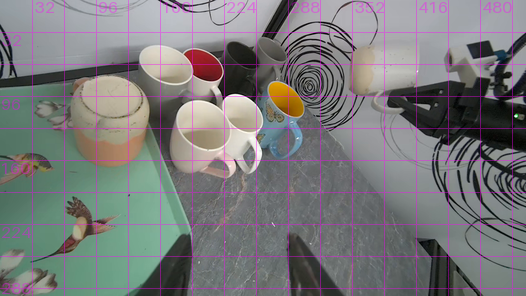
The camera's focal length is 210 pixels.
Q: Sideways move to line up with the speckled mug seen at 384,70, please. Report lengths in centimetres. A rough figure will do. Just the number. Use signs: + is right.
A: +23
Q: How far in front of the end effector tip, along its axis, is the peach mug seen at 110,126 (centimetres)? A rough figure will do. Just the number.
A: 15
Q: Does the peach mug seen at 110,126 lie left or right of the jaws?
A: left
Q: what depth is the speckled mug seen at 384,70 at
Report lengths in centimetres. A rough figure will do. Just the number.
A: 32
